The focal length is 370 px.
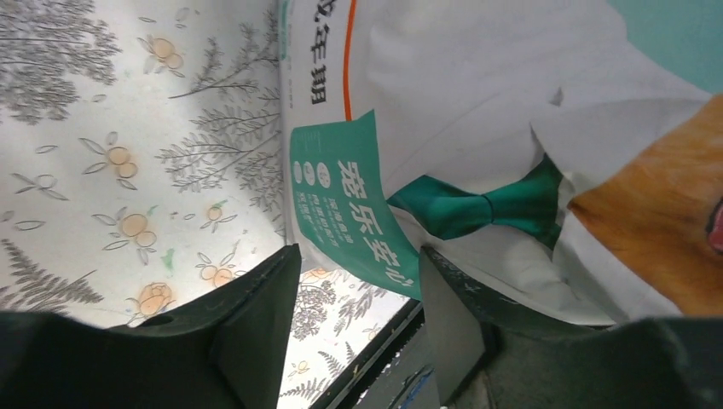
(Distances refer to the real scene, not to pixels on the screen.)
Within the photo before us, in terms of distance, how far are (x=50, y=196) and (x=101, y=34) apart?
8.1 centimetres

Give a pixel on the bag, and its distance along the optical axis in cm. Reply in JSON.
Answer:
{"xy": [477, 128], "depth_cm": 10.7}

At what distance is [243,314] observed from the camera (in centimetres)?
8.2

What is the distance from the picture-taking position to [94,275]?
185 mm

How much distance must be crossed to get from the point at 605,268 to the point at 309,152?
0.12 meters

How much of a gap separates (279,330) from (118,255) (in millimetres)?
128

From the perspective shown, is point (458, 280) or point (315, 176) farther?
point (315, 176)

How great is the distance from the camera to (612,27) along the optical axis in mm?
86

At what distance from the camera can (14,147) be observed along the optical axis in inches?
6.28

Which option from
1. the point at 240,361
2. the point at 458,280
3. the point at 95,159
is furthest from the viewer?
the point at 95,159

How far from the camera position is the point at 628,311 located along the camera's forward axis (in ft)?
0.32

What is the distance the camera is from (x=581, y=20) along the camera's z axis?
0.09 m

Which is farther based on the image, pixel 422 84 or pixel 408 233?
pixel 408 233

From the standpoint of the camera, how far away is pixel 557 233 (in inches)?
4.19

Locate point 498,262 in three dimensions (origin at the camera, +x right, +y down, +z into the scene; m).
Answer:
(0.044, 0.018, 0.119)

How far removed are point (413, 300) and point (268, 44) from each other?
26.2cm

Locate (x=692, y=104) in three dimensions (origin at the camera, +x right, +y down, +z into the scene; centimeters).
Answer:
(7.5, -2.4, 8.2)

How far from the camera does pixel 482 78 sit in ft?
0.34
